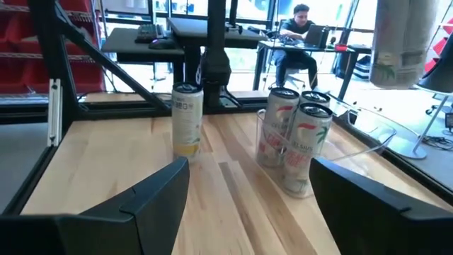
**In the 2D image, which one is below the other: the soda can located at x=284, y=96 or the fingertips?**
the fingertips

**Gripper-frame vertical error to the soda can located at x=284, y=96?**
down 0.038 metres

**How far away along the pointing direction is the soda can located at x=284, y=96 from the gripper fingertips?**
0.310 metres

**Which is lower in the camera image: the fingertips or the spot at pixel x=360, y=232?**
the spot at pixel x=360, y=232

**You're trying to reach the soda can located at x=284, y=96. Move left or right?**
right

